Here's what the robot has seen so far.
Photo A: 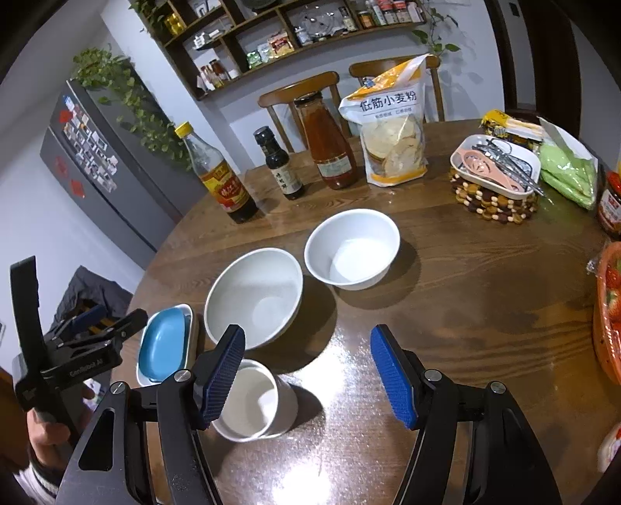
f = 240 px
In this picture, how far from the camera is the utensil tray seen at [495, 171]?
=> Roughly 0.26 metres
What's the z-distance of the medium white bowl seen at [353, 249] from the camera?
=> Roughly 0.33 metres
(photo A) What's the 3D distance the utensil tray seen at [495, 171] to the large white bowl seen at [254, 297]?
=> Roughly 0.41 metres
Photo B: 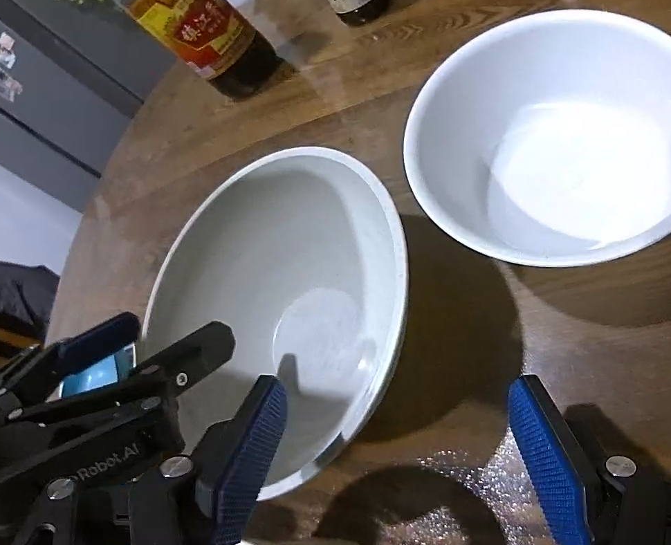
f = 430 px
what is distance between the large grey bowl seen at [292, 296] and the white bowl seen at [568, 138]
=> Roughly 0.15 metres
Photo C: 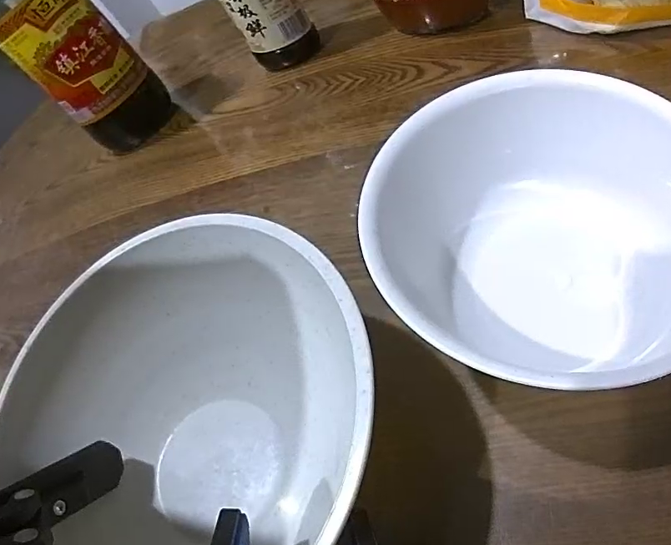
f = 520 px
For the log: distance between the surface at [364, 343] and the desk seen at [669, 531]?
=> Roughly 0.11 metres
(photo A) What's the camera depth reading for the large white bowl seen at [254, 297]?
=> Roughly 0.33 metres
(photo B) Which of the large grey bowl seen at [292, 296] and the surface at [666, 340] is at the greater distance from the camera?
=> The large grey bowl seen at [292, 296]
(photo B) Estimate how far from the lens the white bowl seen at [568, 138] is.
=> Roughly 0.16 metres
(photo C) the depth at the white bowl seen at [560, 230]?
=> Roughly 0.17 metres
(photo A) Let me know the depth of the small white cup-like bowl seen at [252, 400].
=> Roughly 0.25 metres
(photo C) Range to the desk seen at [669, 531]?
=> Roughly 0.11 metres
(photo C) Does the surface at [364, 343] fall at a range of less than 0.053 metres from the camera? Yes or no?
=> No
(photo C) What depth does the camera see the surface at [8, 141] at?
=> Roughly 0.53 metres
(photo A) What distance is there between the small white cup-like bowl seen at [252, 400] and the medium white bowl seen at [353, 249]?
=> Roughly 0.24 metres
